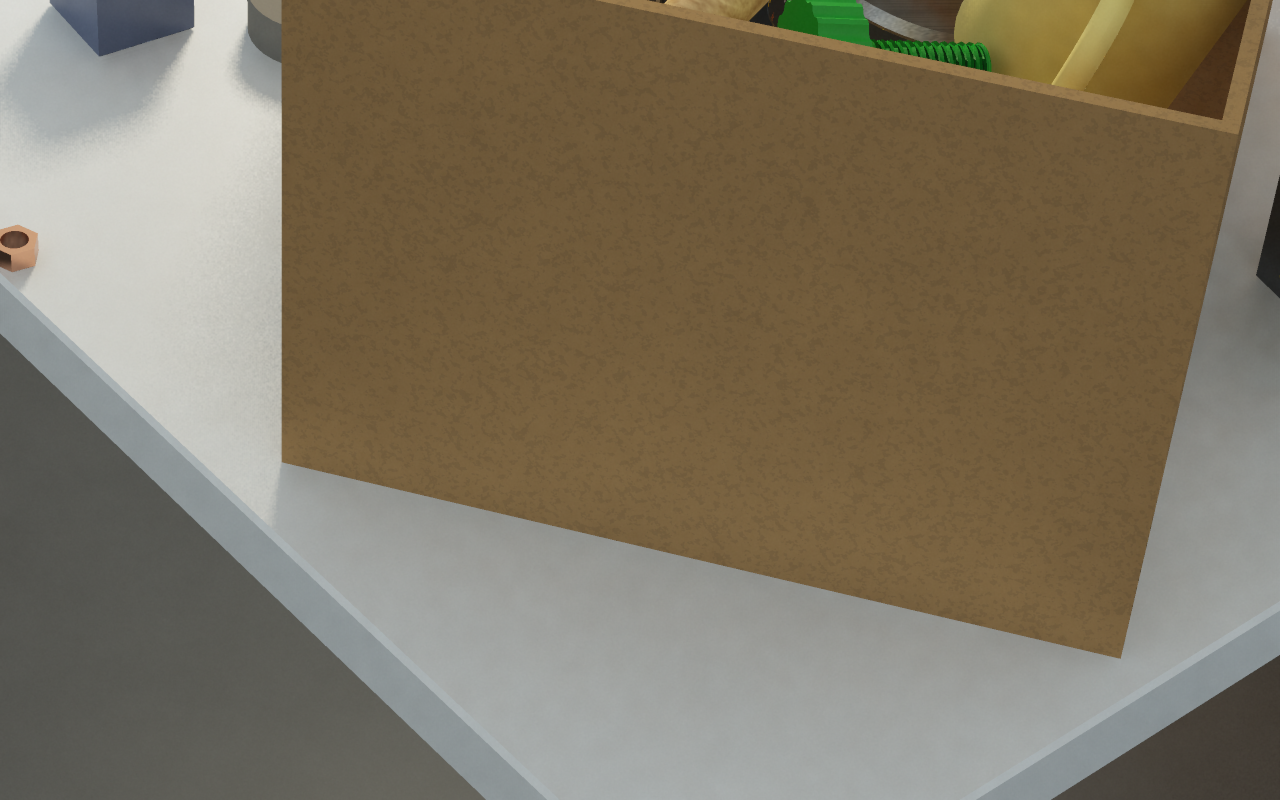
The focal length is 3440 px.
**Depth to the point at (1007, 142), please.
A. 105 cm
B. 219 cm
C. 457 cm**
A. 105 cm

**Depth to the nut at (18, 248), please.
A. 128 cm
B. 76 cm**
A. 128 cm

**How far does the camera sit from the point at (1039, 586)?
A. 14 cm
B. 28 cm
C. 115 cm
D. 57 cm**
C. 115 cm

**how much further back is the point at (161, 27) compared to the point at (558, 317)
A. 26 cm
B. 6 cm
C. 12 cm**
A. 26 cm

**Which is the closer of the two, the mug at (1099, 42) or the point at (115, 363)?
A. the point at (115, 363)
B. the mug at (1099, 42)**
B. the mug at (1099, 42)

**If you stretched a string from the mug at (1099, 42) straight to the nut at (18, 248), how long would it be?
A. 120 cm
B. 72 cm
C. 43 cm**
C. 43 cm

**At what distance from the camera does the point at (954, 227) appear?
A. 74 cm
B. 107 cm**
B. 107 cm

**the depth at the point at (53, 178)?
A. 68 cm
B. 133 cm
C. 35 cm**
B. 133 cm

